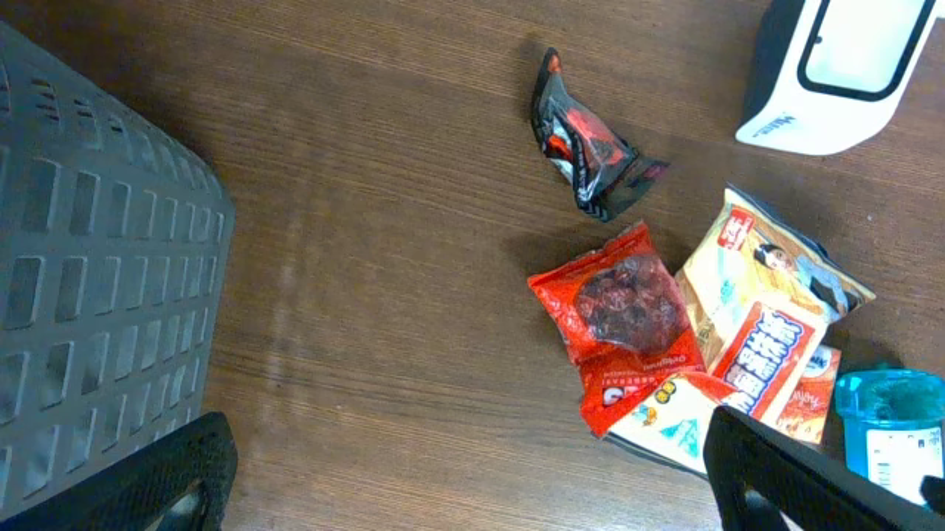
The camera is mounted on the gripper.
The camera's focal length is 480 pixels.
Which way should I jog the tool to line it up with the grey basket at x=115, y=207, left or right?
Answer:
Left
Report the depth value at the grey basket. A rough figure will do. Write numbers in words.
Answer:
Twenty-two centimetres
